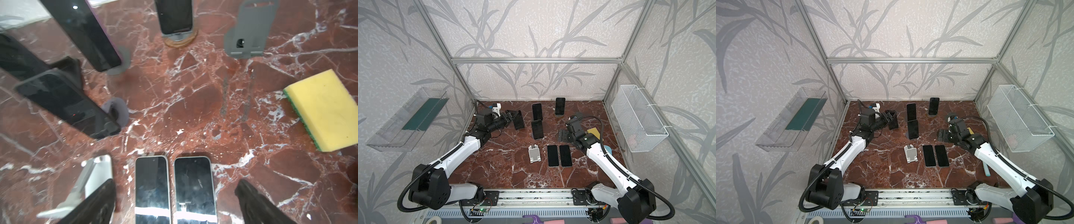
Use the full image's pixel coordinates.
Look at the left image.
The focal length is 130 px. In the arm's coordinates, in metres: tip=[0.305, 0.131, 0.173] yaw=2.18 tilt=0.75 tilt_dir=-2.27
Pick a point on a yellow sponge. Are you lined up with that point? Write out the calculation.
Yellow sponge: pixel (321, 111)
Going straight down, the gripper lands at: (192, 161)
Gap right in the image ~ 0.216 m
Gap up in the image ~ 0.079 m
Image right, in the arm's axes = (cos(yaw), sin(yaw)) = (cos(2.18), sin(2.18)) = (-0.572, 0.820)
Image up, in the arm's axes = (-sin(yaw), cos(yaw)) = (-0.820, -0.572)
Move = gap right * image right + gap up * image up = 0.216 * (-0.572, 0.820) + 0.079 * (-0.820, -0.572) = (-0.188, 0.132) m
New position = tip + move = (0.305, 0.131) + (-0.188, 0.132) = (0.117, 0.263) m
Length of the move = sqrt((-0.188)**2 + 0.132**2) = 0.230 m
Lined up (within 0.02 m)? 0.230 >= 0.02, so no
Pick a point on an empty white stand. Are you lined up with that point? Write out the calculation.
Empty white stand: pixel (94, 175)
Going straight down, the gripper lands at: (192, 161)
Gap right in the image ~ -0.218 m
Gap up in the image ~ -0.028 m
Image right, in the arm's axes = (cos(yaw), sin(yaw)) = (cos(2.18), sin(2.18)) = (-0.572, 0.820)
Image up, in the arm's axes = (-sin(yaw), cos(yaw)) = (-0.820, -0.572)
Move = gap right * image right + gap up * image up = -0.218 * (-0.572, 0.820) + (-0.028) * (-0.820, -0.572) = (0.148, -0.163) m
New position = tip + move = (0.305, 0.131) + (0.148, -0.163) = (0.453, -0.032) m
Length of the move = sqrt(0.148**2 + (-0.163)**2) = 0.220 m
Lined up (within 0.02 m)? 0.220 >= 0.02, so no
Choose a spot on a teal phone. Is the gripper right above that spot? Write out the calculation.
Teal phone: pixel (175, 15)
Going straight down, the gripper lands at: (192, 161)
Gap right in the image ~ -0.016 m
Gap up in the image ~ 0.262 m
Image right, in the arm's axes = (cos(yaw), sin(yaw)) = (cos(2.18), sin(2.18)) = (-0.572, 0.820)
Image up, in the arm's axes = (-sin(yaw), cos(yaw)) = (-0.820, -0.572)
Move = gap right * image right + gap up * image up = -0.016 * (-0.572, 0.820) + 0.262 * (-0.820, -0.572) = (-0.206, -0.163) m
New position = tip + move = (0.305, 0.131) + (-0.206, -0.163) = (0.099, -0.032) m
Length of the move = sqrt((-0.206)**2 + (-0.163)**2) = 0.263 m
Lined up (within 0.02 m)? 0.263 >= 0.02, so no
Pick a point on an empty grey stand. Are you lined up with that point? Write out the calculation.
Empty grey stand: pixel (249, 28)
Going straight down, the gripper lands at: (192, 161)
Gap right in the image ~ 0.116 m
Gap up in the image ~ 0.218 m
Image right, in the arm's axes = (cos(yaw), sin(yaw)) = (cos(2.18), sin(2.18)) = (-0.572, 0.820)
Image up, in the arm's axes = (-sin(yaw), cos(yaw)) = (-0.820, -0.572)
Move = gap right * image right + gap up * image up = 0.116 * (-0.572, 0.820) + 0.218 * (-0.820, -0.572) = (-0.245, -0.030) m
New position = tip + move = (0.305, 0.131) + (-0.245, -0.030) = (0.060, 0.101) m
Length of the move = sqrt((-0.245)**2 + (-0.030)**2) = 0.247 m
Lined up (within 0.02 m)? 0.247 >= 0.02, so no
